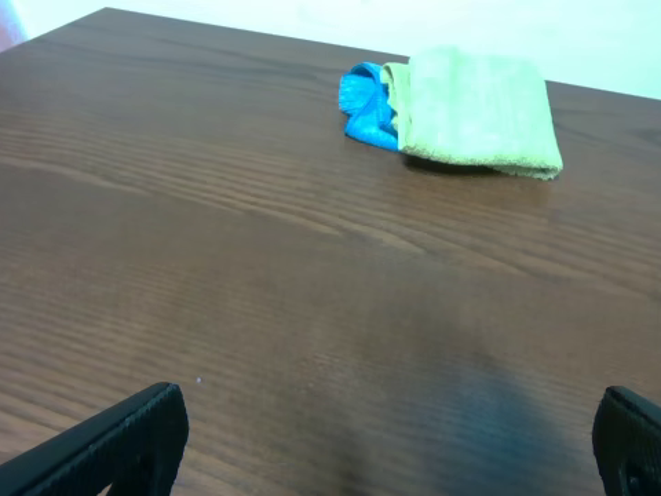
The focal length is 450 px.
Q1. To reach the green cloth seen at x=467, y=98, which way would the blue cloth seen at x=365, y=108 need to slide across the image, right or left?
A1. right

Q2. Does the green cloth seen at x=467, y=98 measure narrower than 300 mm? (yes/no)
A2. Yes

